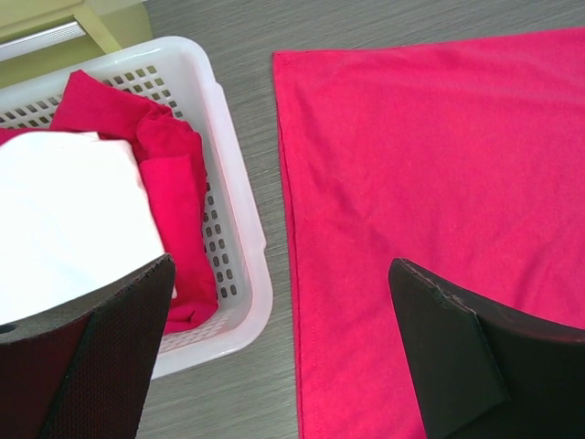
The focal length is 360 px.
In standard image coordinates, is the x value of the white cloth at (78, 228) greater than half the image width?
No.
If I add a logo on one half, which half makes it overlap the part of the white basket at (167, 69), left or right?
Left.
